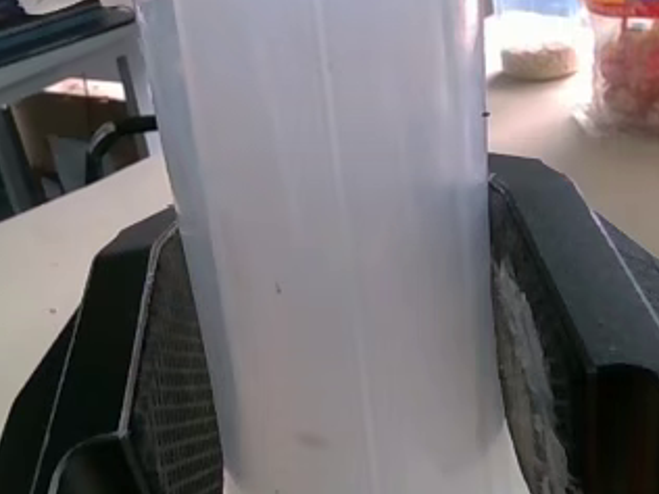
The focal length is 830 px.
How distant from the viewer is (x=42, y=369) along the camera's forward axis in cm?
6.9

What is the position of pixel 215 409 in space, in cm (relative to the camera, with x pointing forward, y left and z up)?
(9.0, 1.2, -1.8)

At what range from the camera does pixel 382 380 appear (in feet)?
0.275

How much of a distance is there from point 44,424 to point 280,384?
0.088 feet

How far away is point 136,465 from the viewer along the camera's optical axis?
0.063 m

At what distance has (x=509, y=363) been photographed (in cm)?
8.3

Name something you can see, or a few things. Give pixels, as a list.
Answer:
- clear barrel [338,217]

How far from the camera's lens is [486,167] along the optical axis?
8.4 cm

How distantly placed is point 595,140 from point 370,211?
497mm

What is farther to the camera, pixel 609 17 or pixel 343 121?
pixel 609 17

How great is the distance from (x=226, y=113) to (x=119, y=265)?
0.019 metres

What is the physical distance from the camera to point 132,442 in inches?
2.45

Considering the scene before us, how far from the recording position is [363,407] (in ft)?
0.279

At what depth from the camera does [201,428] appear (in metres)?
0.083

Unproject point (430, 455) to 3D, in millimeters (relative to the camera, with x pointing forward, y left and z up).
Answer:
(89, -10, -22)

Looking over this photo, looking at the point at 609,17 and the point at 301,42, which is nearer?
the point at 301,42

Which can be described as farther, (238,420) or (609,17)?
(609,17)
